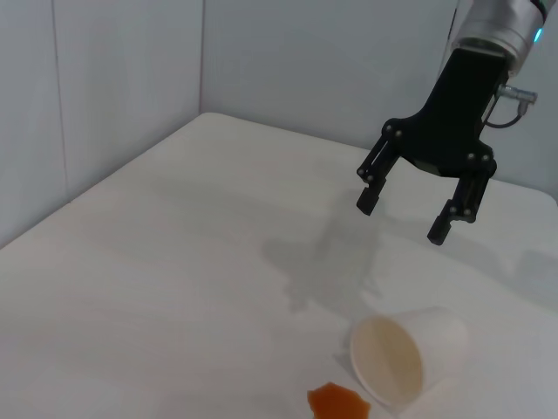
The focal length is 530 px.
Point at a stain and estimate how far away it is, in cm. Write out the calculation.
Pixel: (337, 404)
Edges: (308, 400), (364, 400)
Size in pixels = 364 − 308 = 56 px
Real size ≈ 4.5 cm
Distance from the camera = focal length × real size ÷ size in pixels = 530 × 4.5 ÷ 56 = 42.6 cm
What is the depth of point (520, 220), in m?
0.748
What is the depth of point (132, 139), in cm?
73.8
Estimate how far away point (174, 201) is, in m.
0.653
